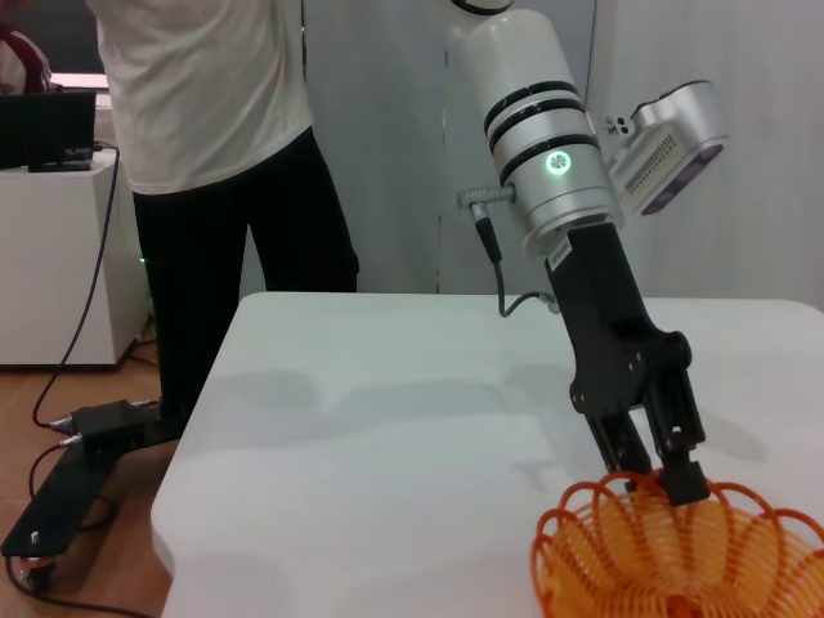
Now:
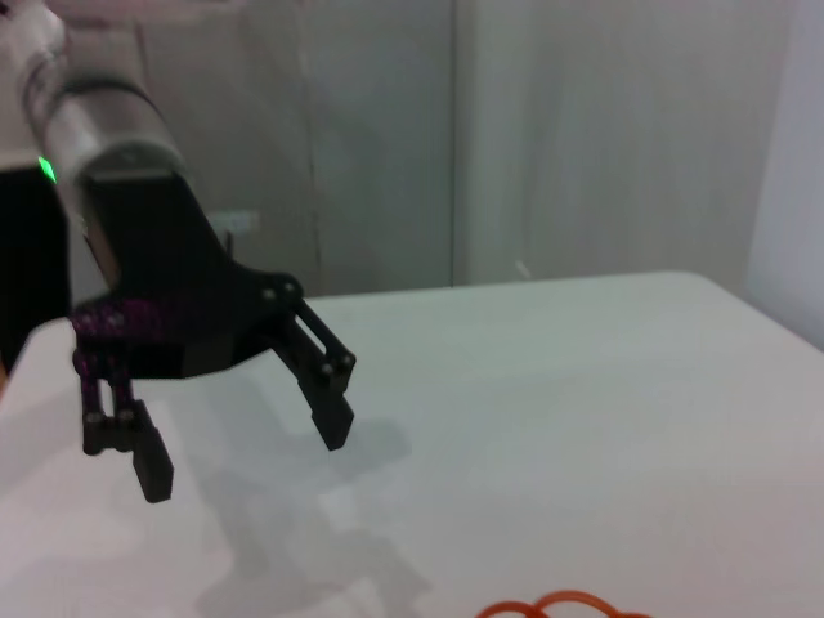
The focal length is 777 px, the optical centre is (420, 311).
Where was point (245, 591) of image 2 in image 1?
[413, 471]
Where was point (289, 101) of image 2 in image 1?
[428, 139]
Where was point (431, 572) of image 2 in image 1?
[558, 479]
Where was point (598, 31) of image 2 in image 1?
[728, 88]
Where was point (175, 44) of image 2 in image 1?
[335, 82]
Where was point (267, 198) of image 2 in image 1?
[397, 226]
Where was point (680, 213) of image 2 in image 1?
[795, 258]
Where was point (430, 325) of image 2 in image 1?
[557, 318]
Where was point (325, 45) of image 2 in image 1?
[466, 91]
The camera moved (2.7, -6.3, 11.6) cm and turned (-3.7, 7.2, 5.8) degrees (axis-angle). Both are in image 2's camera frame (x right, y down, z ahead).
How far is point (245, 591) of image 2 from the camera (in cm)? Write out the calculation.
In image 1: (413, 471)
Lens distortion: small
With the camera's turn undone = (413, 471) rotated by (3.7, -7.2, -5.8) degrees = (329, 425)
Parallax in y = 425 − 591 = -166 px
Pixels from centre = 425 − 311 = 114 px
Depth = (focal length × move down − pixels from centre × move ahead) / parallax = (777 × (-6.3) − 114 × 11.6) / (-166) = (-4895.1 − 1322.4) / (-166) = -6217.5 / (-166) = 37.5 cm
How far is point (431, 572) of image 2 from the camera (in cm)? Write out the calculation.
In image 1: (558, 479)
Lens distortion: small
With the camera's turn undone = (558, 479) rotated by (3.7, -7.2, -5.8) degrees = (471, 416)
Parallax in y = 416 − 572 = -156 px
Pixels from centre = 416 − 311 = 105 px
Depth = (focal length × move down − pixels from centre × move ahead) / parallax = (777 × (-6.3) − 105 × 11.6) / (-156) = (-4895.1 − 1218) / (-156) = -6113.1 / (-156) = 39.2 cm
